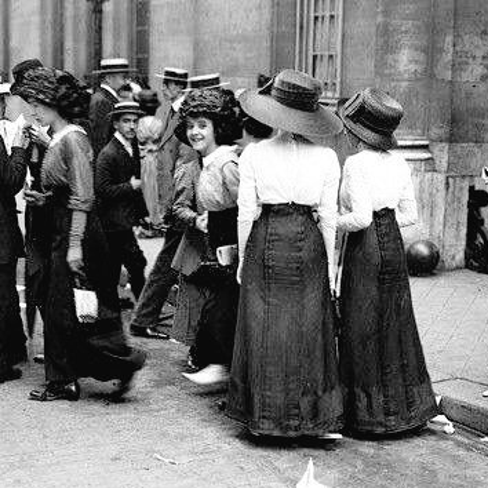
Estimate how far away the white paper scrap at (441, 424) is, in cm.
638.3
